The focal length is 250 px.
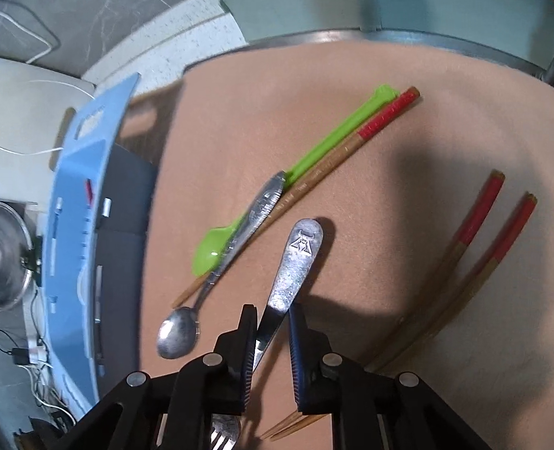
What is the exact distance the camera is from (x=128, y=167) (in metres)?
0.182

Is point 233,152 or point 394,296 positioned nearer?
point 394,296

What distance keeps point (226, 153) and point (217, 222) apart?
0.164 feet

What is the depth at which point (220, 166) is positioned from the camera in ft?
0.564

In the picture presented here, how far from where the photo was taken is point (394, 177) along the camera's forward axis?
0.122 meters

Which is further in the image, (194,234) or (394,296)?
(194,234)

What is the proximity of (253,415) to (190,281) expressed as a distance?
0.354 feet

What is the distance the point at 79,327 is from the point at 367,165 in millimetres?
403

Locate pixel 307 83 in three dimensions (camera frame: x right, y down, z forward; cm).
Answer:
(2.1, -9.8, 15.1)

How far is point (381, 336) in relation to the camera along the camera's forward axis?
114 mm

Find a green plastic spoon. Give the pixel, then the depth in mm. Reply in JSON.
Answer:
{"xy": [291, 181], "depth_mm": 142}

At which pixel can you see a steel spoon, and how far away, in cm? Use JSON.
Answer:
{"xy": [190, 318], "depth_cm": 16.4}

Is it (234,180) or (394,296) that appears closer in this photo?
(394,296)

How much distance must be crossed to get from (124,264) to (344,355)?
7.28 inches

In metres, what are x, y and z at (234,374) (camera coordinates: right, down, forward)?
(-0.014, 0.049, 0.071)

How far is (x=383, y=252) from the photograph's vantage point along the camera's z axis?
0.120m

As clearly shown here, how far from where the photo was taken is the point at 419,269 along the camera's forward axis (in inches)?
4.37

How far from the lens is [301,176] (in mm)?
143

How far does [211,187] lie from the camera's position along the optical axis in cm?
17.2
